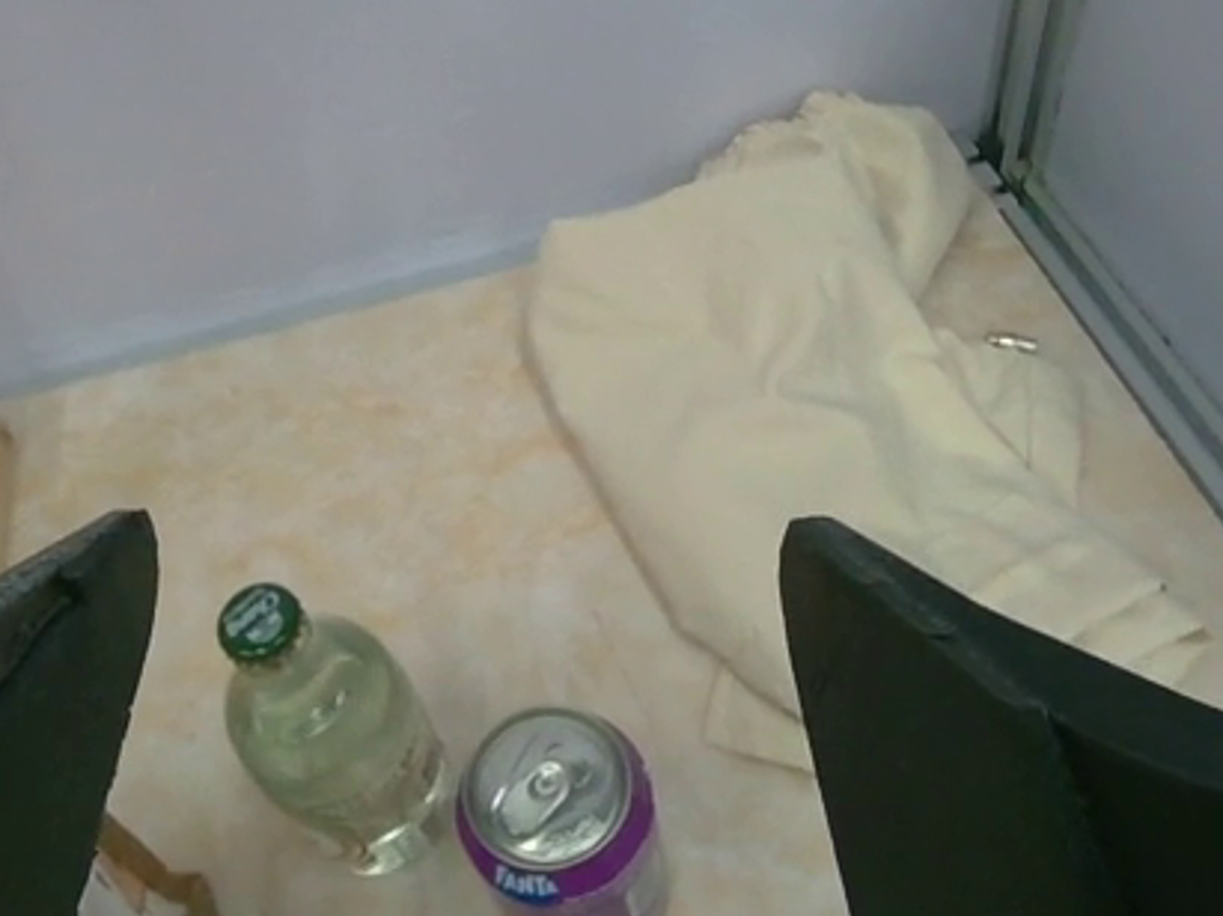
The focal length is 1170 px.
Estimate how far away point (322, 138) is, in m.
0.647
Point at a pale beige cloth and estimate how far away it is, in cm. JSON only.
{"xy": [748, 376], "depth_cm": 53.9}
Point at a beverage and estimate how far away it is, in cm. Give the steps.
Position in the image: (331, 730)
Edges: (264, 790), (392, 662)
Span in the image = sqrt((392 - 264)^2 + (790 - 662)^2) = 181 px
Actual span ≈ 6.0 cm
Distance from the camera = focal length * actual span / span in the image = 1170 * 6.0 / 181 = 38.8 cm
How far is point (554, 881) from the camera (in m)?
0.357
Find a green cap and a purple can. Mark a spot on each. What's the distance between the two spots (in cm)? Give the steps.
Green cap: at (257, 626), depth ≈ 36.2 cm
Purple can: at (554, 819), depth ≈ 36.3 cm
Difference across the image ≈ 11.1 cm
Depth difference = 36.3 - 36.2 = 0.1 cm
Total distance = sqrt(difference across the image^2 + depth difference^2) = sqrt(11.1^2 + 0.1^2) = 11.1 cm
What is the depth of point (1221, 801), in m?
0.062
